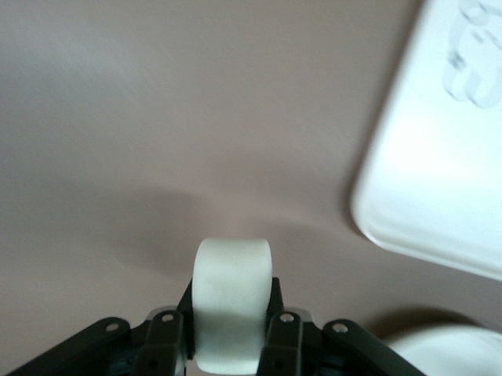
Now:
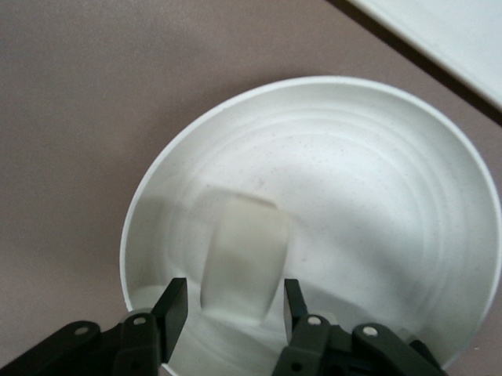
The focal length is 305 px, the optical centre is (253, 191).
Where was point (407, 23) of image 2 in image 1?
[466, 256]
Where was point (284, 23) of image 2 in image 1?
[396, 273]
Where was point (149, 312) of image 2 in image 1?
on the gripper
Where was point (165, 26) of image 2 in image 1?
[330, 293]
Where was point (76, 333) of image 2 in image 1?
on the gripper
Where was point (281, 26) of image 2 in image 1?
[394, 275]
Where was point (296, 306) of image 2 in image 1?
on the gripper
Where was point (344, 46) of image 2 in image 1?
[432, 275]
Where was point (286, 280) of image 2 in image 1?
on the gripper
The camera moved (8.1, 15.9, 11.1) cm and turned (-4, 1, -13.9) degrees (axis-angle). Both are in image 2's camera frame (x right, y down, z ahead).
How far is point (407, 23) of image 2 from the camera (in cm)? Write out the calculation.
In image 1: (466, 256)
Lens distortion: small
Corrected for the turn = (466, 256) rotated by (4, -1, 13.9) degrees = (436, 281)
Disparity in y = 281 - 23 = 258 px
Pixels from centre = 281 - 191 = 90 px
Depth = (focal length * move down - pixels from centre * move ahead) / disparity = (305 * 15.9 - 90 * 11.1) / 258 = (4849.5 - 999) / 258 = 3850.5 / 258 = 14.9 cm
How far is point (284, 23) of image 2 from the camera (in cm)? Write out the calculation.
In image 1: (396, 273)
Lens distortion: small
Corrected for the turn = (396, 273) rotated by (4, -1, 13.9) degrees = (366, 280)
Disparity in y = 280 - 23 = 257 px
Pixels from centre = 280 - 191 = 89 px
Depth = (focal length * move down - pixels from centre * move ahead) / disparity = (305 * 15.9 - 89 * 11.1) / 257 = (4849.5 - 987.9) / 257 = 3861.6 / 257 = 15.0 cm
